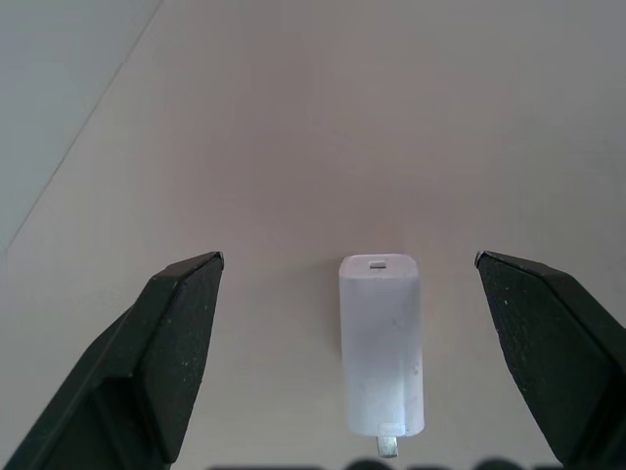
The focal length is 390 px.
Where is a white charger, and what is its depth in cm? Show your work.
Location: (380, 357)
Edges: (341, 356), (421, 354)
Size in pixels = sqrt((421 - 341)^2 + (356 - 354)^2) = 80 px
Actual size: about 2.4 cm
Depth = focal length * actual size / size in pixels = 390 * 2.4 / 80 = 11.7 cm
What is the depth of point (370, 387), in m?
0.114
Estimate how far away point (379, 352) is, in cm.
11.3
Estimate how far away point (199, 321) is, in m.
0.083
